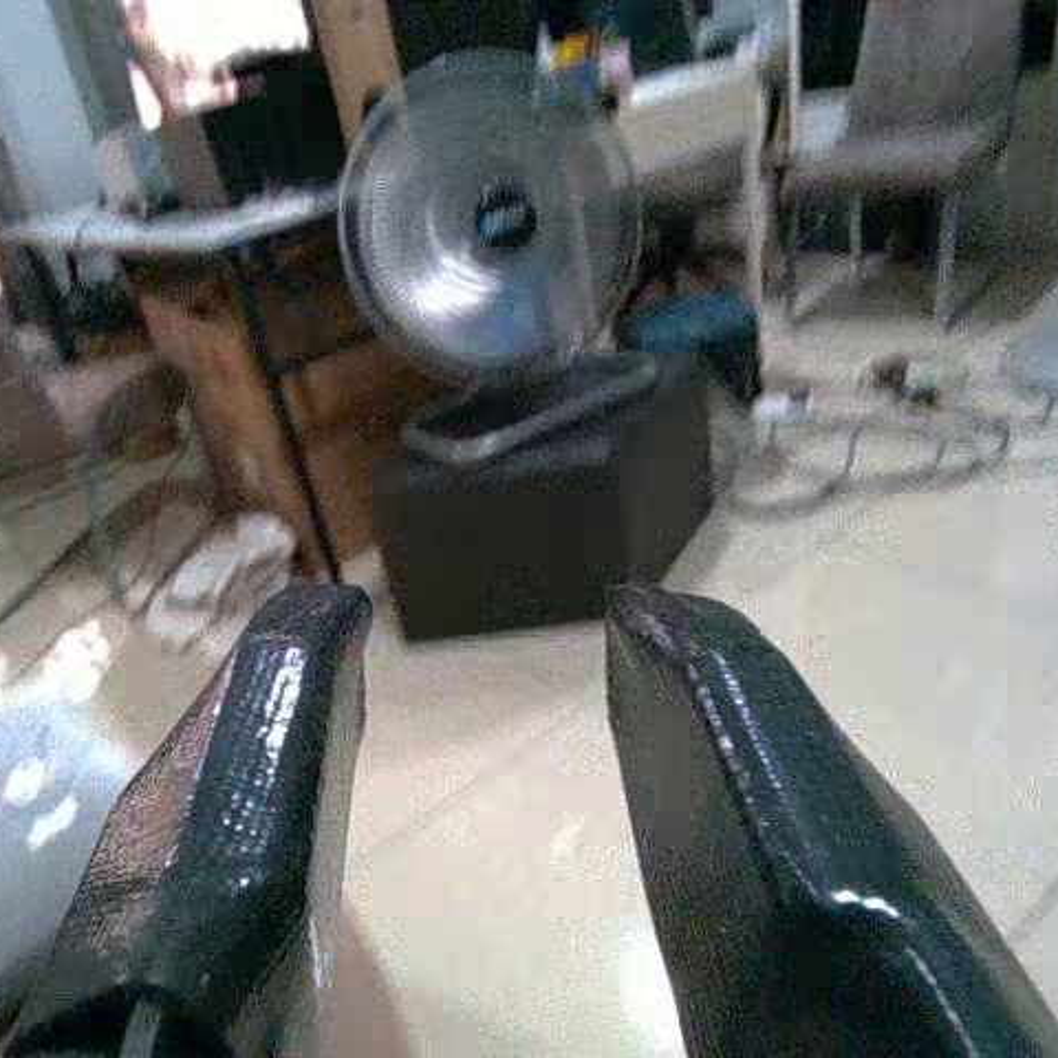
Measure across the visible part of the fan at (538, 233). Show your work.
Physical size ≈ 41.1 cm
Endpoints: (356, 294), (638, 200)
Apparent size = √((638 − 356)² + (294 − 200)²) = 297 px
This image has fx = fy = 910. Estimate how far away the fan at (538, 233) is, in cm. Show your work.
Depth = focal length × physical size ÷ apparent size = 910 × 41.1 ÷ 297 = 125.9 cm
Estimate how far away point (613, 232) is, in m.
1.250
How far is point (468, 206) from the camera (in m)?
1.214
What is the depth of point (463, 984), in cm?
91.7
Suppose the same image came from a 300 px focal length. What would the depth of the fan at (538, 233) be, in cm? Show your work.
Depth = focal length × physical size ÷ apparent size = 300 × 41.1 ÷ 297 = 41.5 cm
